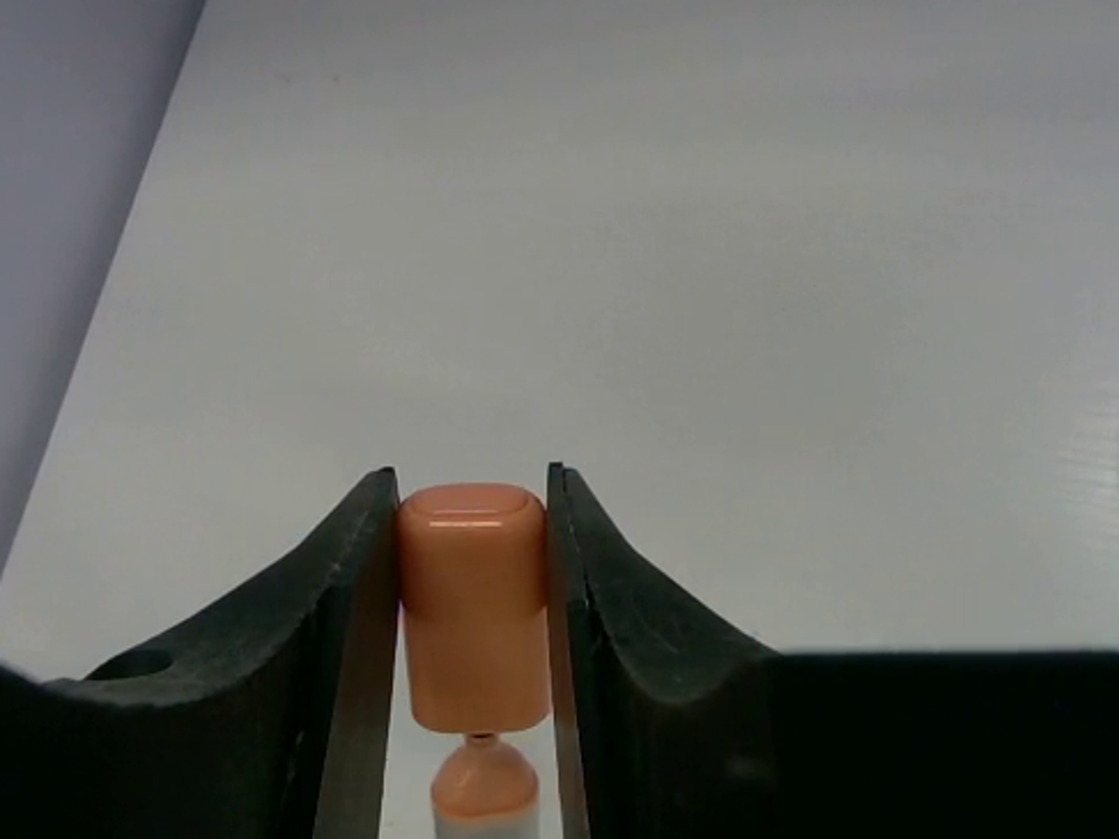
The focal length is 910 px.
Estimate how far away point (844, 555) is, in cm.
33.6
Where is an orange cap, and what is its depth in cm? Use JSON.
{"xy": [469, 536], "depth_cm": 13.8}
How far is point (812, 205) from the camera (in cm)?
38.6
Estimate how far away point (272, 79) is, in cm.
63.1
